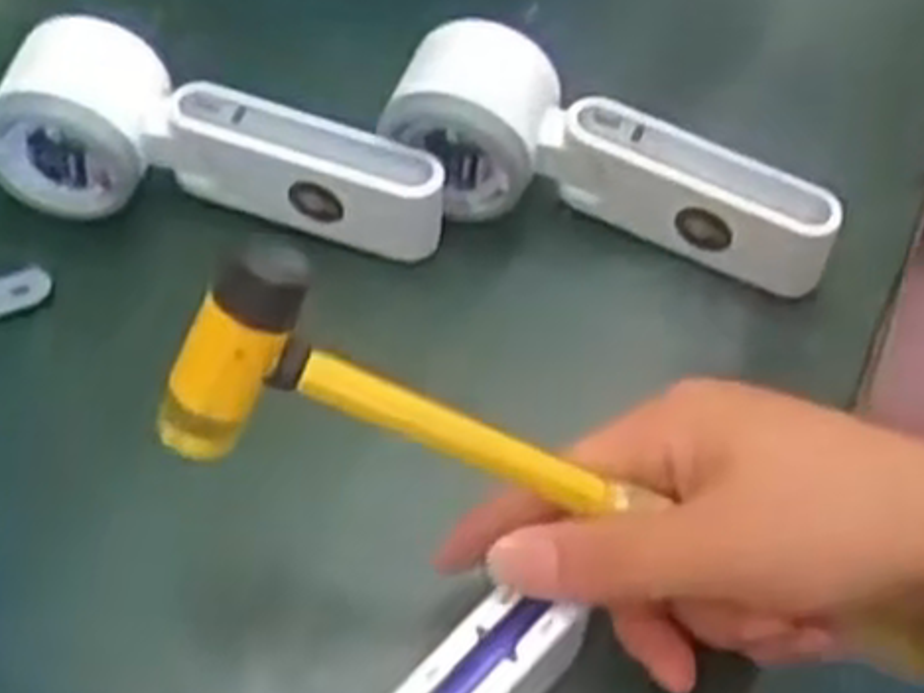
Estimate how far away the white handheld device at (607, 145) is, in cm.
57.2
